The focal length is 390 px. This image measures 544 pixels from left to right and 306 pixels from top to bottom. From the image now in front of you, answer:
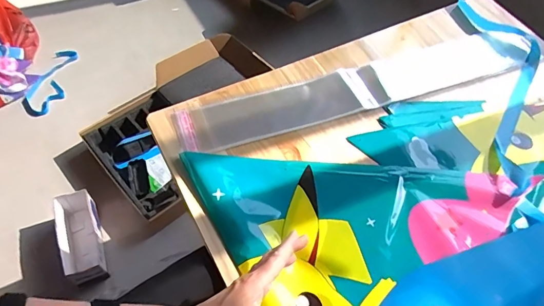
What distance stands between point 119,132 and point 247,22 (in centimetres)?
56.0

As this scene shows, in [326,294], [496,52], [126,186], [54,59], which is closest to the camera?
[326,294]

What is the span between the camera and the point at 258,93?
675 mm

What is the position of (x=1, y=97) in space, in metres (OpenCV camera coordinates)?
(-0.851, -0.173, 1.238)

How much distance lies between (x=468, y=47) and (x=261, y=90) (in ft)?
1.402

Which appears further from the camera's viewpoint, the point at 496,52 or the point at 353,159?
the point at 496,52

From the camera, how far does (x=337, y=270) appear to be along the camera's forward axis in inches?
20.51

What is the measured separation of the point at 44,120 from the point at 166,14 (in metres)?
0.606

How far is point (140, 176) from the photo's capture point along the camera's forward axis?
3.680 feet

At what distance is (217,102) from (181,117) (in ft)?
0.215

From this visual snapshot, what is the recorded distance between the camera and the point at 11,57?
1.280 m

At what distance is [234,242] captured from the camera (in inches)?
20.76

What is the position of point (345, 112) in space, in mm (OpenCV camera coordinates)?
(124, -69, 663)

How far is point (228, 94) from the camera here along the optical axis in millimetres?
667

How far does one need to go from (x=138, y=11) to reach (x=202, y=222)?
4.049 feet

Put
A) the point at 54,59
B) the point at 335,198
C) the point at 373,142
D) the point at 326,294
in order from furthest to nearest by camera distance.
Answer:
the point at 54,59 → the point at 373,142 → the point at 335,198 → the point at 326,294

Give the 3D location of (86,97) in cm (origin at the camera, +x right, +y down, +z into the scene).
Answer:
(-60.3, -17.9, 128.1)

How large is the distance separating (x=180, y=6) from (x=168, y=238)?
38.89 inches

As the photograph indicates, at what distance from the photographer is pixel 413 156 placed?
0.622 m

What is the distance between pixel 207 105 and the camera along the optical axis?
25.43 inches

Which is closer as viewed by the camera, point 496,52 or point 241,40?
point 496,52

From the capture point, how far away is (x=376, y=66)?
716 millimetres

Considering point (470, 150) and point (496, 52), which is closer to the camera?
point (470, 150)
